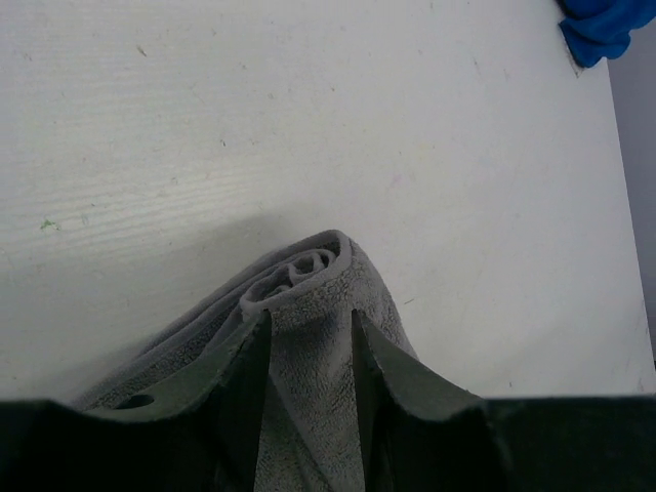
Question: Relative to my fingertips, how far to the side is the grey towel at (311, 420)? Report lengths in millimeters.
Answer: 2 mm to the left

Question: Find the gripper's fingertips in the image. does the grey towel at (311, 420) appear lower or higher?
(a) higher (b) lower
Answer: b

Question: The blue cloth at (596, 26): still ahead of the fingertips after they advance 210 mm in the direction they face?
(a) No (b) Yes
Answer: b

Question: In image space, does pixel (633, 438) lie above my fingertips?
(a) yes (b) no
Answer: b

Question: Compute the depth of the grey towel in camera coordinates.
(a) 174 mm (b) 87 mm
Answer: a

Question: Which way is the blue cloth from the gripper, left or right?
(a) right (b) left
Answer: a

